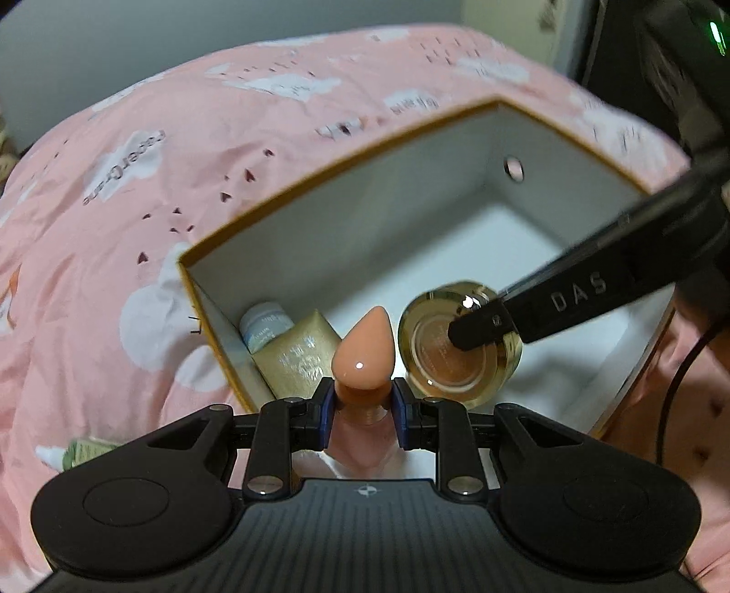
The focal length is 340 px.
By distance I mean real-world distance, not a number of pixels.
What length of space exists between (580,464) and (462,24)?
2.921 m

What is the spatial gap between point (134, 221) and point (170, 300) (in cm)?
13.4

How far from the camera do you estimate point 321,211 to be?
23.4 centimetres

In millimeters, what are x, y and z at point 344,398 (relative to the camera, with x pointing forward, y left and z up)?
(129, 9, -37)

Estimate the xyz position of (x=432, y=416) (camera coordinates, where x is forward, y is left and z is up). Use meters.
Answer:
(0.106, -0.021, -0.037)

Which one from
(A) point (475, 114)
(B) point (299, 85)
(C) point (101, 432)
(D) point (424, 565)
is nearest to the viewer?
(D) point (424, 565)

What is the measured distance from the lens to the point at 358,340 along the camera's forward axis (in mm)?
134

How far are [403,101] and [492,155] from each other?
0.340m

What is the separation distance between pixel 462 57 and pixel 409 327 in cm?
92.5

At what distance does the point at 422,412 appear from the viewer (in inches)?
4.32

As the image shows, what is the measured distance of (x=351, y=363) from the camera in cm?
12.7

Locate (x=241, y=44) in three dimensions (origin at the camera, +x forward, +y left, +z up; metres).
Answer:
(1.424, 0.718, 1.481)

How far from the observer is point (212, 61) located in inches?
30.75

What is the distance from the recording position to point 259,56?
2.487 feet

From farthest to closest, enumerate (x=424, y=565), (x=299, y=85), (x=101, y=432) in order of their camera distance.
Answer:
(x=299, y=85) > (x=101, y=432) > (x=424, y=565)

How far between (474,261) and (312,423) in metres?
0.243

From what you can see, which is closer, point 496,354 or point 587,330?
point 496,354

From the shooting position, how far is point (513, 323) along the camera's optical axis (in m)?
0.134

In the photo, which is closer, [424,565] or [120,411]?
[424,565]

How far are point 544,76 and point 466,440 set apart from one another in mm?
1021

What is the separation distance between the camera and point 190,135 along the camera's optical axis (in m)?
0.406

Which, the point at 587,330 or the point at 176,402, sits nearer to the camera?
the point at 176,402

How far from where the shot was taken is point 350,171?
0.223 metres
